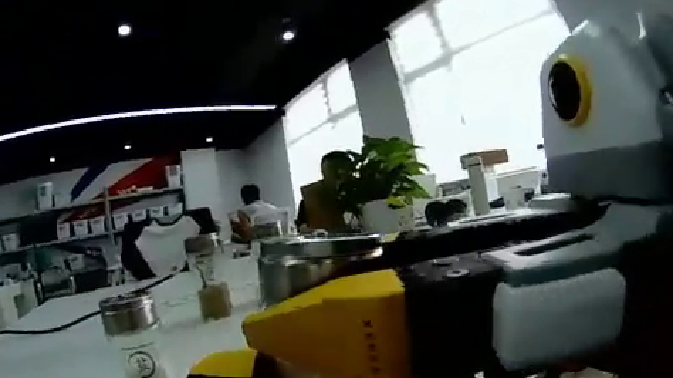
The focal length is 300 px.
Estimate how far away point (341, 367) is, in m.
0.065
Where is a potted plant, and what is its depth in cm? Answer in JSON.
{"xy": [376, 185], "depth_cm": 100.0}
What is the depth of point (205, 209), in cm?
124.2
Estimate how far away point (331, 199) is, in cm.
110.2
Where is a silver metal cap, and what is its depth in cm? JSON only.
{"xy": [128, 313], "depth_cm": 15.6}
